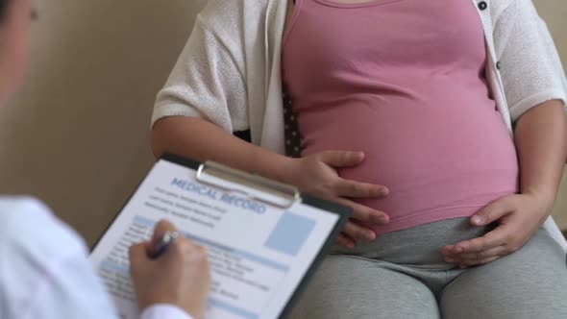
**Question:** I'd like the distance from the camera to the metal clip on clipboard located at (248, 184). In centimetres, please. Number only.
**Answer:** 110.5

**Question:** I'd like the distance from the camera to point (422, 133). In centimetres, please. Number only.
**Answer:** 128.6

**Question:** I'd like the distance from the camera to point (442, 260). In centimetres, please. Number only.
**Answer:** 127.0

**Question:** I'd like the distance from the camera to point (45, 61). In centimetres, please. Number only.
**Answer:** 146.1

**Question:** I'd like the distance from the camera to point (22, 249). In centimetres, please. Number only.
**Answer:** 84.9

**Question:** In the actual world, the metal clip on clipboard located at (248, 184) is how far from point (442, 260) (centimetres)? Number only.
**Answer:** 30.2

